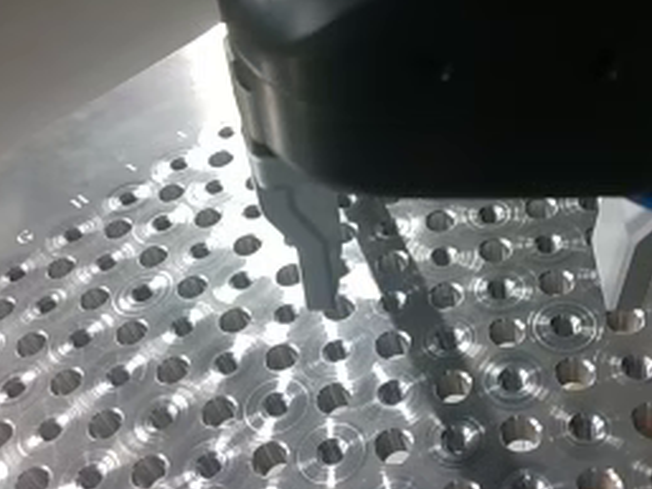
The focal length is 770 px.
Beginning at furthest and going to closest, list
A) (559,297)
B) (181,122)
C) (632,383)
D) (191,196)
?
(181,122) → (191,196) → (559,297) → (632,383)

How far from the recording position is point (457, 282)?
7.86 inches

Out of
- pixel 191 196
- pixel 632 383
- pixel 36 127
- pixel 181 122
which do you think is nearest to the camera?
pixel 632 383

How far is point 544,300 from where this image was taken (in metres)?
0.19

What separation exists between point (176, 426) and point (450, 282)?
77 mm

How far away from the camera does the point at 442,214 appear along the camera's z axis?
0.22 meters

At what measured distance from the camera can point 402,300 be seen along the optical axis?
0.20 metres

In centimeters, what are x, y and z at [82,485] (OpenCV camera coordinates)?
(-5.6, 5.6, 18.5)

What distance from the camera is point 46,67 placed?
1829 mm

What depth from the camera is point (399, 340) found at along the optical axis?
0.627 ft

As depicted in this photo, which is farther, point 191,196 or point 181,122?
point 181,122

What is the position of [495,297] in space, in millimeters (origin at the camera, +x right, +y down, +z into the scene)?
(43, 14, 193)

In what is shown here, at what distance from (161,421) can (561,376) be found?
0.317 feet

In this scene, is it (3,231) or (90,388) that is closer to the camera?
(90,388)

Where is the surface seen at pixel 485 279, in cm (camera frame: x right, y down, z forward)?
(4.2, 0.9, 19.8)

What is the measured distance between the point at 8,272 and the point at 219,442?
10.0 centimetres

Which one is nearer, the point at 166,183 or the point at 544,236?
the point at 544,236

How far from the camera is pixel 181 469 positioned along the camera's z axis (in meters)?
0.18

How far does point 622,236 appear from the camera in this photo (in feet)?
0.51

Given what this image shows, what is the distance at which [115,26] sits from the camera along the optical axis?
1.91 metres

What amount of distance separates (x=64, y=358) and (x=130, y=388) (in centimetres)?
2.5

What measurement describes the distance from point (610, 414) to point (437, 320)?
0.159ft
